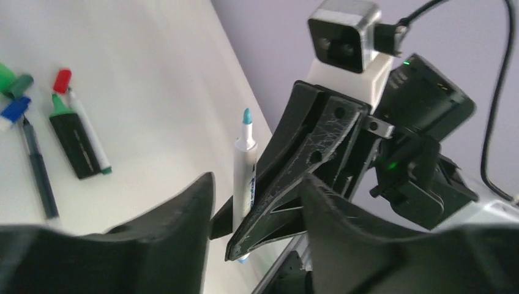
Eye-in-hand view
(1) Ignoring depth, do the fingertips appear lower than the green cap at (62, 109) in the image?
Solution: yes
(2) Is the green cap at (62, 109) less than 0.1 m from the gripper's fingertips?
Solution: no
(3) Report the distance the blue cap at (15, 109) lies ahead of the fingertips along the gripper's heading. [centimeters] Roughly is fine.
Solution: 11
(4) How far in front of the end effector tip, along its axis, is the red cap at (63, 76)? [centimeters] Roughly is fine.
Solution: 17
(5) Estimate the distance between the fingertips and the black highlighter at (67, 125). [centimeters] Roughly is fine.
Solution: 24
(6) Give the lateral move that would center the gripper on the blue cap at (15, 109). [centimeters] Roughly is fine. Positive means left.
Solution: +23
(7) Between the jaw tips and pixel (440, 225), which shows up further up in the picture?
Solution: the jaw tips
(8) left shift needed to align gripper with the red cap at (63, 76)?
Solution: yes
